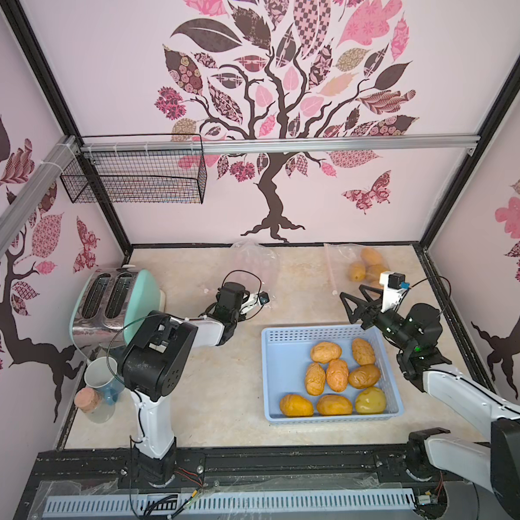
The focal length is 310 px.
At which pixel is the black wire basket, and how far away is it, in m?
(170, 176), 0.803 m
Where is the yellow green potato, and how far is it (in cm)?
(372, 398), 82.2 cm
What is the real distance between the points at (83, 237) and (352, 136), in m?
0.891
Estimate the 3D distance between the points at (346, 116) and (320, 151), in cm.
12.5
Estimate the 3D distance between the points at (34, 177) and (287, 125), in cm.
67.6
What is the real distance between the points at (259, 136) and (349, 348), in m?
0.694
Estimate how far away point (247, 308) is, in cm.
91.3
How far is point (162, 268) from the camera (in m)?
1.172
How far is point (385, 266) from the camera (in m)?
1.111
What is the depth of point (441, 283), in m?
1.180
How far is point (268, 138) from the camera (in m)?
0.943
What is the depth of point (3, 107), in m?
0.815
